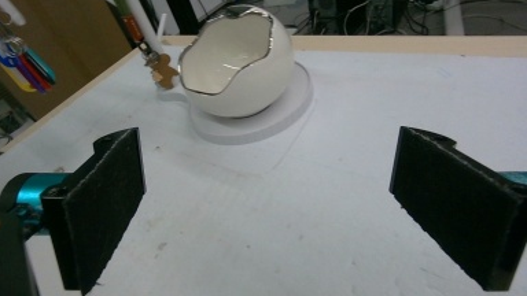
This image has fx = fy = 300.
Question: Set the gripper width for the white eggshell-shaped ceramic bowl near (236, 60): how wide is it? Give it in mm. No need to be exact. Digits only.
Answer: 123

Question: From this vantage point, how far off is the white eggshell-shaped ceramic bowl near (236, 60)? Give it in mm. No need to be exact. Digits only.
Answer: 394

